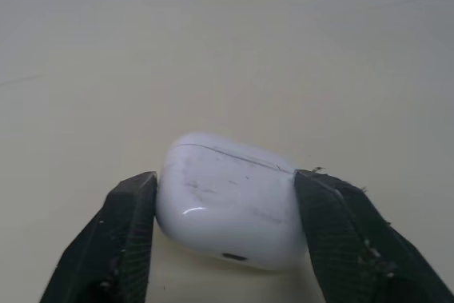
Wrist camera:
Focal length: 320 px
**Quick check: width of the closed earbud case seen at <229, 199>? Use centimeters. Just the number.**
4.3

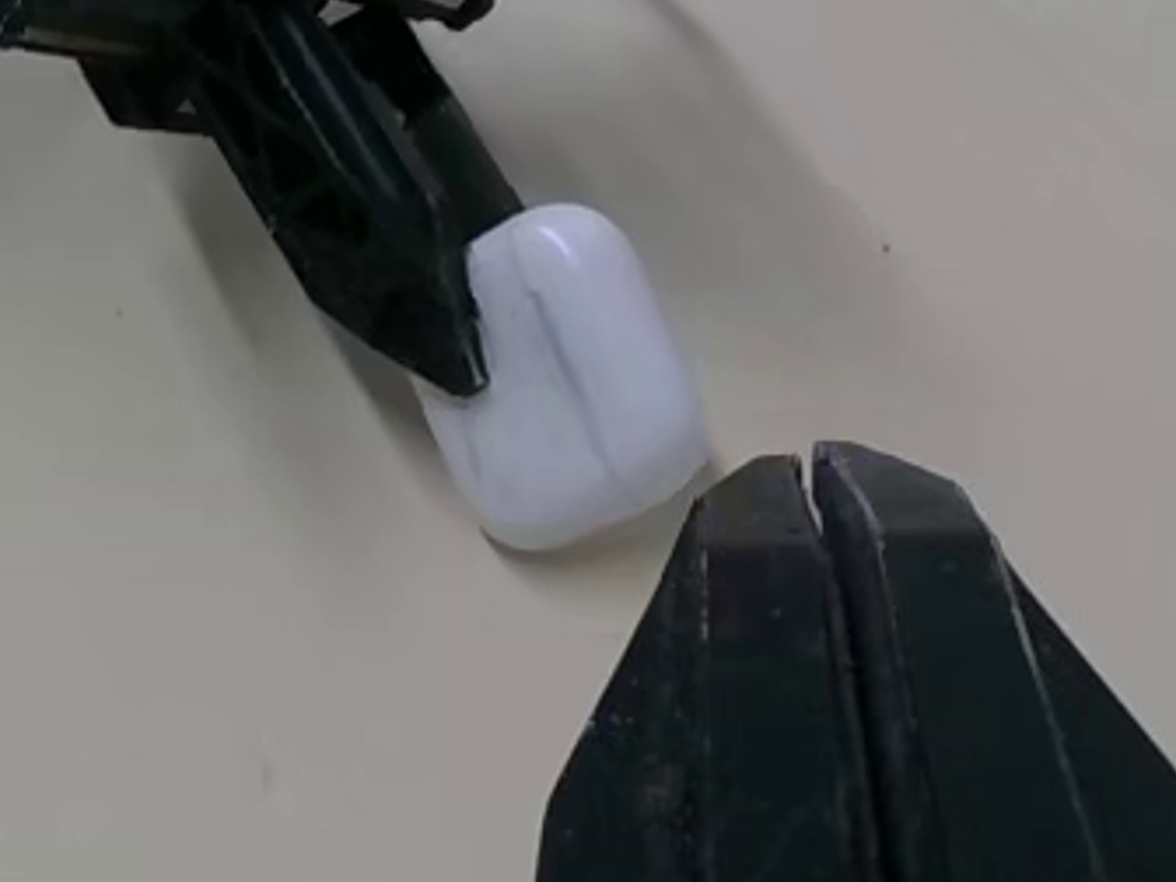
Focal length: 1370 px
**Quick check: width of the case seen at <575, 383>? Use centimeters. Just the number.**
4.2

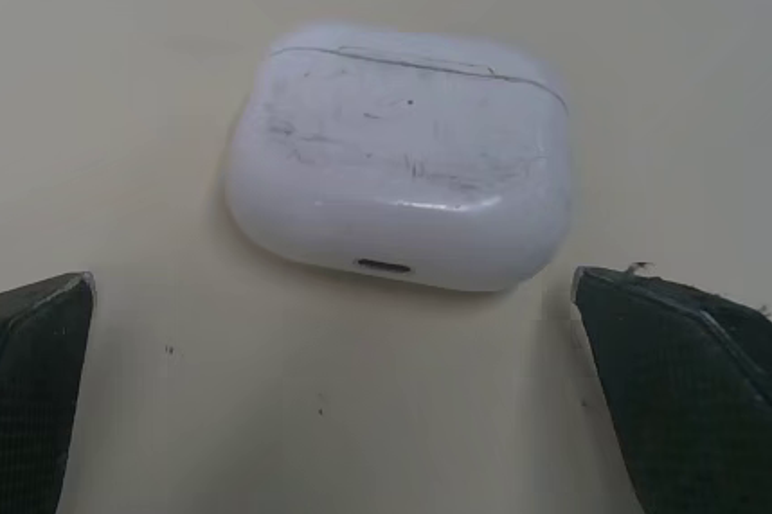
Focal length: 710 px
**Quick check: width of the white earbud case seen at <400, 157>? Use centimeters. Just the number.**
4.9

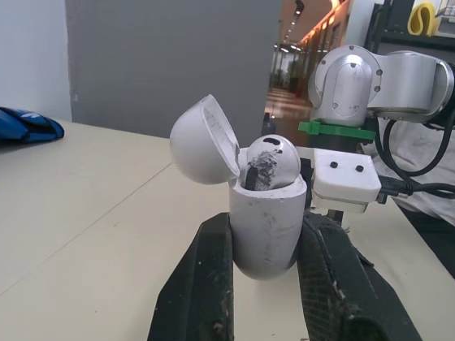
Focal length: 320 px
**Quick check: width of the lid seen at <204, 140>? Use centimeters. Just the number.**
1.7

